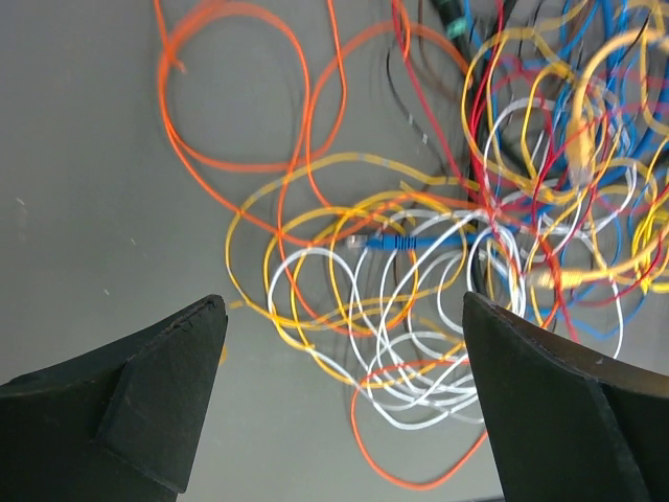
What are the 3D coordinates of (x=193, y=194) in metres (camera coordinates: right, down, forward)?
(-0.077, -0.030, 0.215)

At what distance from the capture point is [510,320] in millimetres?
113

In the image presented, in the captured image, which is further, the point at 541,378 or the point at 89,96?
the point at 89,96

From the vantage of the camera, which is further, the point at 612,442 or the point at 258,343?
the point at 258,343

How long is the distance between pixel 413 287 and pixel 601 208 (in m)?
0.180

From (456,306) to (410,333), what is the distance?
0.128 ft

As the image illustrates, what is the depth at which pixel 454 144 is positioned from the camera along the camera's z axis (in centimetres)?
26.7

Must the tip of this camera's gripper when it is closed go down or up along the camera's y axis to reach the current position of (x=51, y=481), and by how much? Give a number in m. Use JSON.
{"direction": "down", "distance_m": 0.018}

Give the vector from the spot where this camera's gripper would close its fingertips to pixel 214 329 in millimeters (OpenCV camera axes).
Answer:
(-43, 7, -13)

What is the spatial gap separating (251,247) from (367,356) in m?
0.104

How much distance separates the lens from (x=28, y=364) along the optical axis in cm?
19.7

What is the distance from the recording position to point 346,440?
270 mm

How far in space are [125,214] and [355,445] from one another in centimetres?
20.2

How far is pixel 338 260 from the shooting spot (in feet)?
0.814

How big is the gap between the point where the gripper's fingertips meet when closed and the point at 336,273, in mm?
100

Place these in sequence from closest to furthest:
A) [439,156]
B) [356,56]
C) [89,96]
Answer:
[89,96], [356,56], [439,156]

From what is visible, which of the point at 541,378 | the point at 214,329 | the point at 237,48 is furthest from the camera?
the point at 237,48

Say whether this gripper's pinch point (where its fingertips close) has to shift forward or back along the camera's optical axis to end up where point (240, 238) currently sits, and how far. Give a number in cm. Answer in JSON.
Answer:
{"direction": "forward", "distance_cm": 7.8}

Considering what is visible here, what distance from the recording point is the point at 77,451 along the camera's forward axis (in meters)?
0.068

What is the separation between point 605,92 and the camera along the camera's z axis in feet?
0.976

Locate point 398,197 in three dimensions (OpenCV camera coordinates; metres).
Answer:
(0.037, -0.034, 0.257)

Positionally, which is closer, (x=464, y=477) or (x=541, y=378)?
(x=541, y=378)

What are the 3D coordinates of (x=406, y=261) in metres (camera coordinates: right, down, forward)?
(0.043, 0.007, 0.264)

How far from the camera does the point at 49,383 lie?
71 mm

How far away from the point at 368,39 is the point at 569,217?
19.8 cm

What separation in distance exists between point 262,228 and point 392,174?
0.087 meters

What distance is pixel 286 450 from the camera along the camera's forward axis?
255mm
